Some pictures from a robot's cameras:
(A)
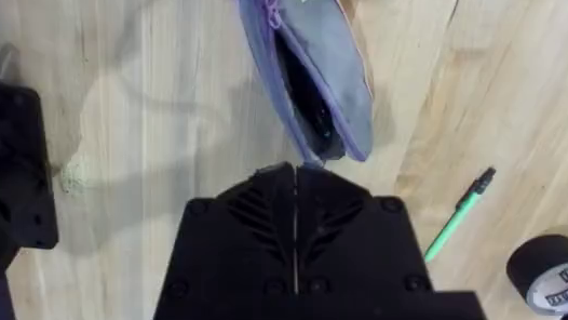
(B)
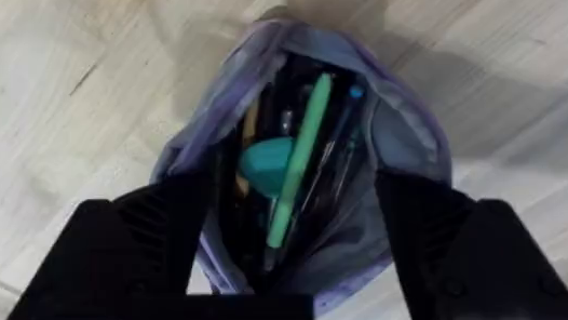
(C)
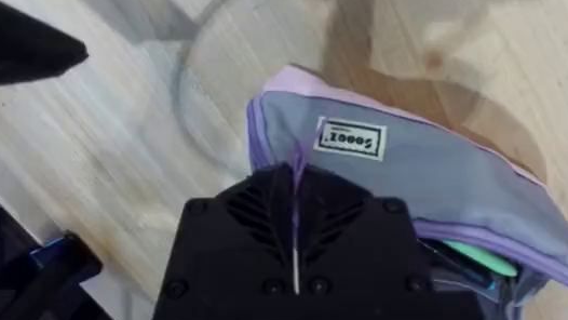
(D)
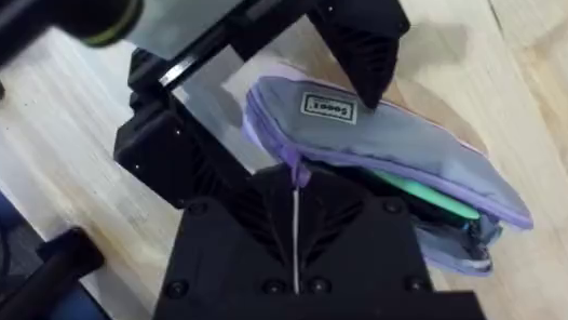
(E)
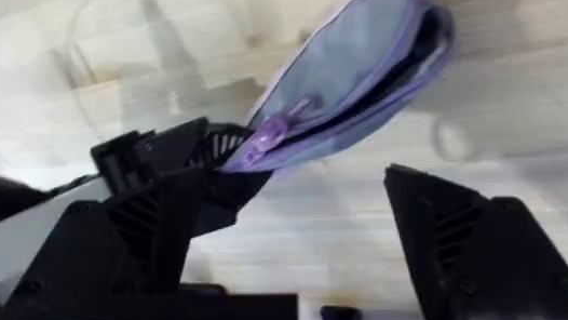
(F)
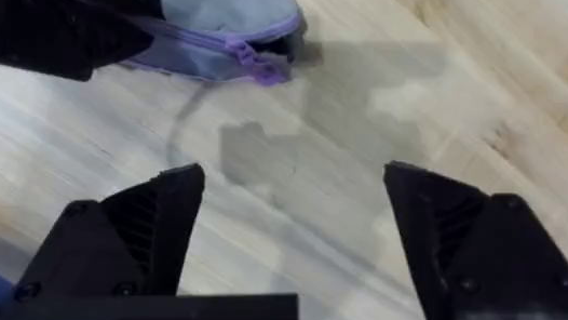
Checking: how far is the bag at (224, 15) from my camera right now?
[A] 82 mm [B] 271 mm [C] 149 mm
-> [B]
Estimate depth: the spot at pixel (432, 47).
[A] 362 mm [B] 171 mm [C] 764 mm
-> [A]
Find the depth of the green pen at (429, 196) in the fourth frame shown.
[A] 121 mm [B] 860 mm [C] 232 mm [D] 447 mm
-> [C]
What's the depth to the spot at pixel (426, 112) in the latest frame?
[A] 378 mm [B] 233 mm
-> [A]
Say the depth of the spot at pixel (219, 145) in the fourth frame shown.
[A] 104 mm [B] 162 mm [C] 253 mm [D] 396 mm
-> [C]
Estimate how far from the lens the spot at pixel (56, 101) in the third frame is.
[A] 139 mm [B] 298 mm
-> [B]
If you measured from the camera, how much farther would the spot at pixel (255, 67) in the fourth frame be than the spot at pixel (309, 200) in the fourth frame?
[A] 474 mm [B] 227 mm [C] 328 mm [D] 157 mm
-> [D]
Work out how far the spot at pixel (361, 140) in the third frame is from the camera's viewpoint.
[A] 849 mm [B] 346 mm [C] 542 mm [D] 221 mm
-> [D]
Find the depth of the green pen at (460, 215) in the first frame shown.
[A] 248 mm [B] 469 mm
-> [B]
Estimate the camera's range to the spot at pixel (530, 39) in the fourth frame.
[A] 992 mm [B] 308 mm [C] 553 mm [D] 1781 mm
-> [B]
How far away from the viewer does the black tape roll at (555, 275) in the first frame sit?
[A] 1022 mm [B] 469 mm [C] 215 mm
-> [B]
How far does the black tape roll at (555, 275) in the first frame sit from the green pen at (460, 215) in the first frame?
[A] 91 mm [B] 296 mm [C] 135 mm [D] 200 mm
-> [C]
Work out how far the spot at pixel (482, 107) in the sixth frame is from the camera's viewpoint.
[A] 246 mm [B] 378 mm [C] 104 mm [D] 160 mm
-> [B]
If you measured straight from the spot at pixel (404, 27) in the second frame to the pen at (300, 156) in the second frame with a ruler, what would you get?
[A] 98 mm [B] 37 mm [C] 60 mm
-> [A]
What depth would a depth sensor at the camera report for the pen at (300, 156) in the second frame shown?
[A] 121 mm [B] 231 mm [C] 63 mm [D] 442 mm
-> [B]
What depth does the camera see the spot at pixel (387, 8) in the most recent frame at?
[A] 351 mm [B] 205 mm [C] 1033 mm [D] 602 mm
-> [A]
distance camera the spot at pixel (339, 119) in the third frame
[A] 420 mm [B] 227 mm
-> [B]
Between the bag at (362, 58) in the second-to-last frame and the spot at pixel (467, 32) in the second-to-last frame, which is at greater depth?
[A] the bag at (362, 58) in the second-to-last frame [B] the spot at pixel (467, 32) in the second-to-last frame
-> [B]
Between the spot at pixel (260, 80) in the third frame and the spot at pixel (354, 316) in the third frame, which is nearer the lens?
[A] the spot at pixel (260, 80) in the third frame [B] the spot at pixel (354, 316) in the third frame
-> [B]
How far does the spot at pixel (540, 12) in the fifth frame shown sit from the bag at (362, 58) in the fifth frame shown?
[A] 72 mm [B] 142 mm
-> [B]
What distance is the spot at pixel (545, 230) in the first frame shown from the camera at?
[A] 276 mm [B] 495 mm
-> [B]
